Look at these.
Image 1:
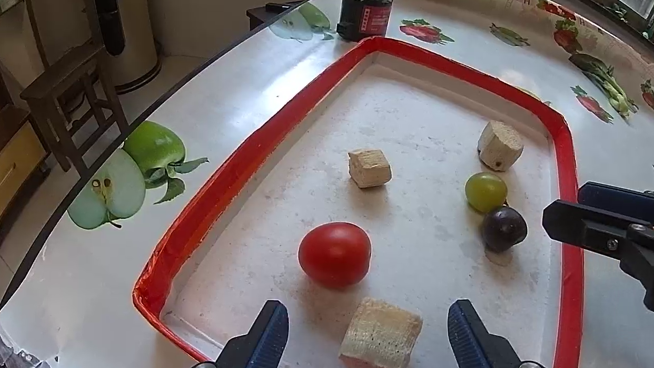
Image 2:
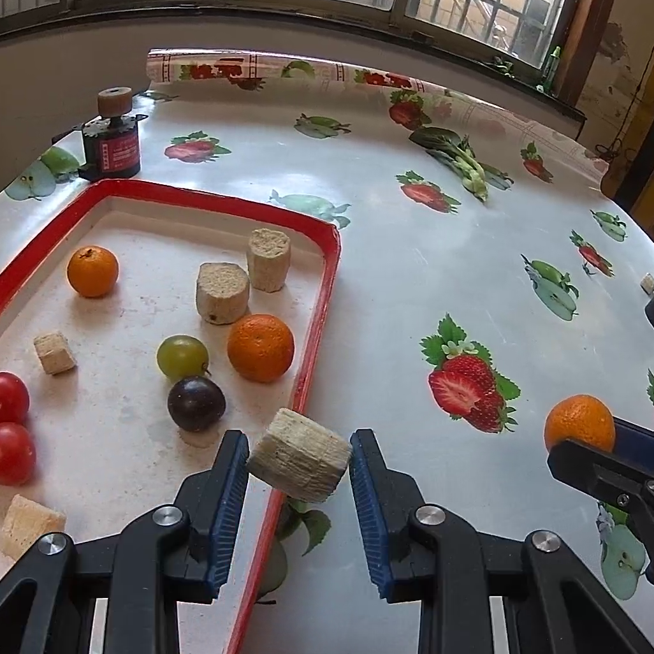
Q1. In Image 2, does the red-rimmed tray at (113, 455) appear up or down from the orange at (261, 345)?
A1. Down

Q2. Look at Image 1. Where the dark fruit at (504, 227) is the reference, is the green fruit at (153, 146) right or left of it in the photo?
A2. Left

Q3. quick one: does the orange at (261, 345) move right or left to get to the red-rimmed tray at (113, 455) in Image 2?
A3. Left

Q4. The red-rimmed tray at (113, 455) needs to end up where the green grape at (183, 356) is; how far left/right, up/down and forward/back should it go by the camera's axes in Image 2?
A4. 3.4 cm right, 4.9 cm up and 2.0 cm forward

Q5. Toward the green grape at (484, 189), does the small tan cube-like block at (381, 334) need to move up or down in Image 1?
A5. Up

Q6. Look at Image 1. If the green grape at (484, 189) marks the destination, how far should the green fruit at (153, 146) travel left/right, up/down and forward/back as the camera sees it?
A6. 21.6 cm right, 3.0 cm down and 1.1 cm forward

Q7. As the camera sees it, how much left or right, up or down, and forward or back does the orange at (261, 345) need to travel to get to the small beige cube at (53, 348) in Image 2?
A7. 11.3 cm left, 0.2 cm down and 1.6 cm back

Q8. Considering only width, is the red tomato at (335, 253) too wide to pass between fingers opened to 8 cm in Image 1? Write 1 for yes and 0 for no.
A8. 0

